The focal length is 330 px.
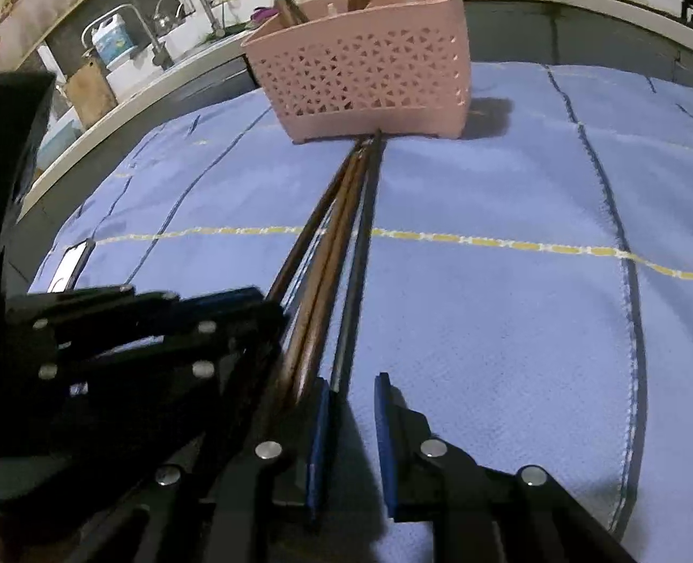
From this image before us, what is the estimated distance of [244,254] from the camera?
0.652 ft

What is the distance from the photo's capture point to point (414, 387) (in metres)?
0.12

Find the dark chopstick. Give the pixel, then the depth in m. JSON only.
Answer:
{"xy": [357, 273], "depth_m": 0.162}

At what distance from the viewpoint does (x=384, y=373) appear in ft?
0.39

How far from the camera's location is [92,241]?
0.31 meters

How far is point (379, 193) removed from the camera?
0.641 ft

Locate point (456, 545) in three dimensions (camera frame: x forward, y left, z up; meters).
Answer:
(0.043, -0.020, -0.047)

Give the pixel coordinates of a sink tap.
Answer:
(210, 14)

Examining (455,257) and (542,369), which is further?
(455,257)

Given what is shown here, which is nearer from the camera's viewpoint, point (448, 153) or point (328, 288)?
point (328, 288)

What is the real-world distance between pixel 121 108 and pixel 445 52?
0.75 m

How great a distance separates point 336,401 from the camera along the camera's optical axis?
12.7 centimetres

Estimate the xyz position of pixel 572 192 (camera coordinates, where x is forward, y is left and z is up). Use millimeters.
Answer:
(152, -129, 54)

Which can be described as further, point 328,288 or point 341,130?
point 341,130

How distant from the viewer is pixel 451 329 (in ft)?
0.43

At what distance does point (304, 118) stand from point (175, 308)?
0.19m

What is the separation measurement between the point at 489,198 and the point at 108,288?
20.5cm

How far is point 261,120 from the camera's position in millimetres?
339

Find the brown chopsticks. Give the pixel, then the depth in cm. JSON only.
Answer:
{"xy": [325, 263], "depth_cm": 16.9}

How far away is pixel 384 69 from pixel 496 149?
9.2 cm
